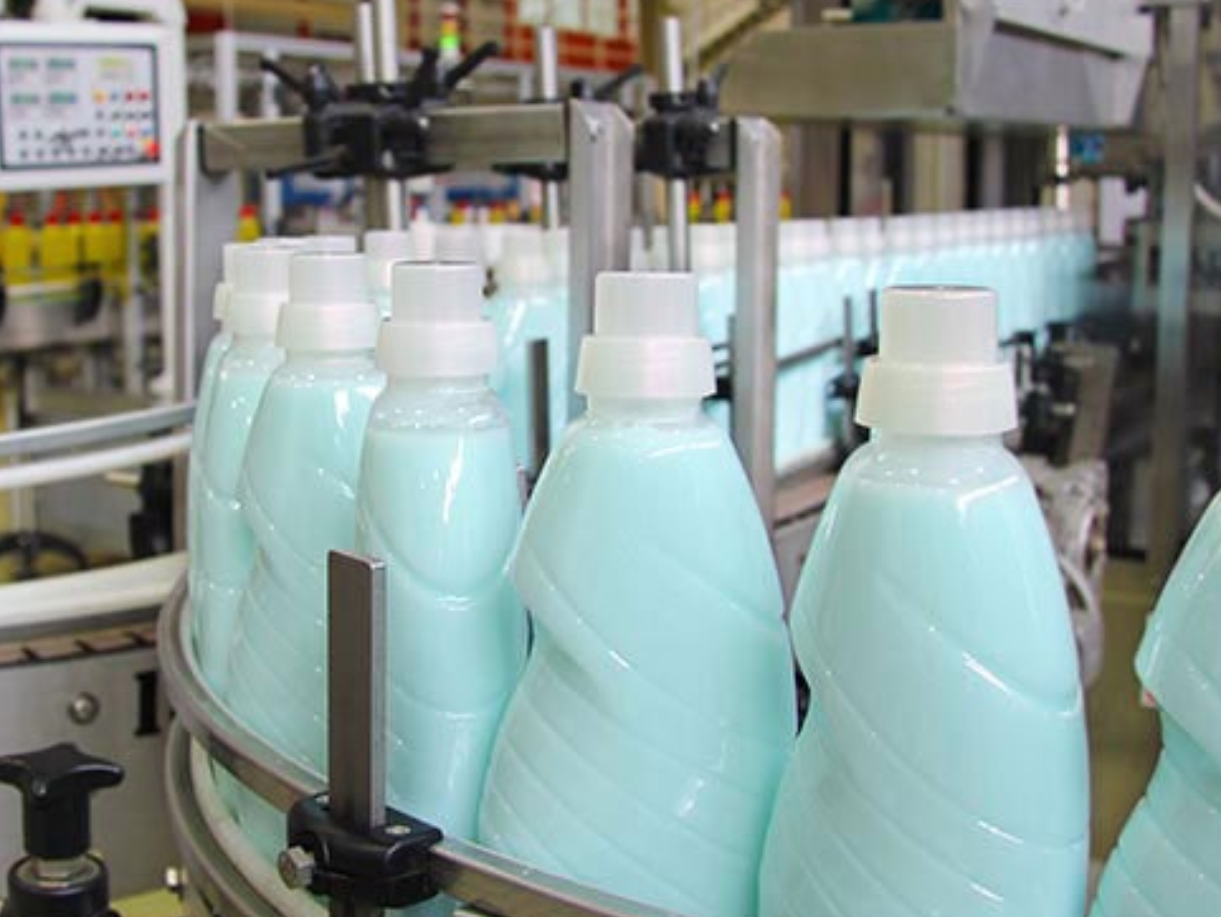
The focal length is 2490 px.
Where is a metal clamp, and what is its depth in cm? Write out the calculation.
Location: (358, 857)
Opposite edges: (290, 844), (429, 870)
Size in the image = √((429 − 290)² + (870 − 844)²) = 141 px
Actual size ≈ 5.9 cm
Distance = focal length × actual size / size in the image = 2490 × 5.9 / 141 = 104.2 cm
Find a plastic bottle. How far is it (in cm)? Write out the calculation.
Location: (647, 634)
Opposite edges: (647, 274), (647, 898)
Size in the image = 898 − 274 = 624 px
Actual size ≈ 25.8 cm
Distance = focal length × actual size / size in the image = 2490 × 25.8 / 624 = 103.0 cm
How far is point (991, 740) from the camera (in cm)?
95.6
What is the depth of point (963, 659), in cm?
95.4
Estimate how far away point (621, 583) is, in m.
1.021
